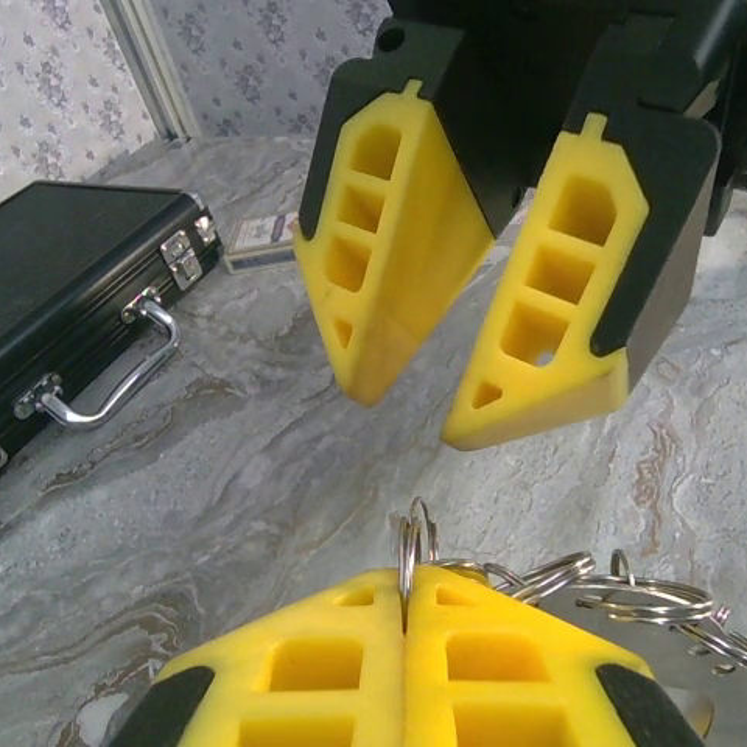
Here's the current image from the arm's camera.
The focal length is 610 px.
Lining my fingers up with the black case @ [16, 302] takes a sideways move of 9.8 inches left.
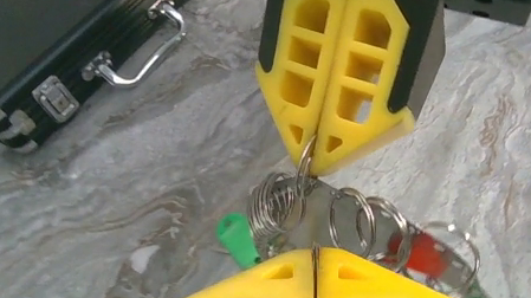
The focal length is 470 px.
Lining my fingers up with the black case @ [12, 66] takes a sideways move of 10.4 inches left.
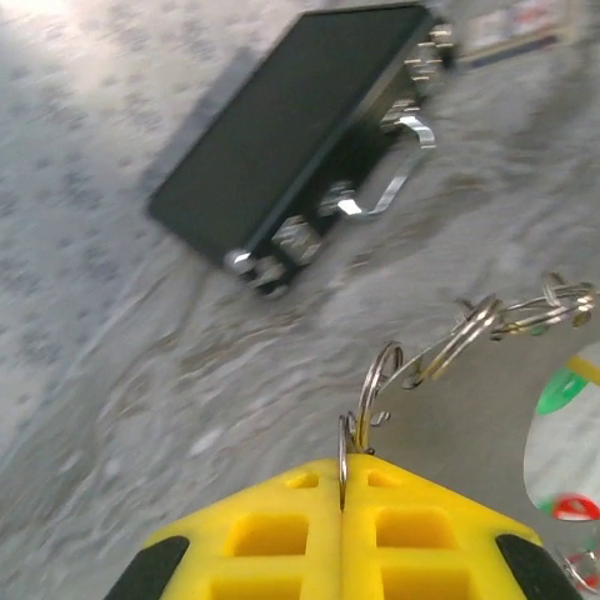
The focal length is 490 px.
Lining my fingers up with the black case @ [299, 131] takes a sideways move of 1.4 inches left.
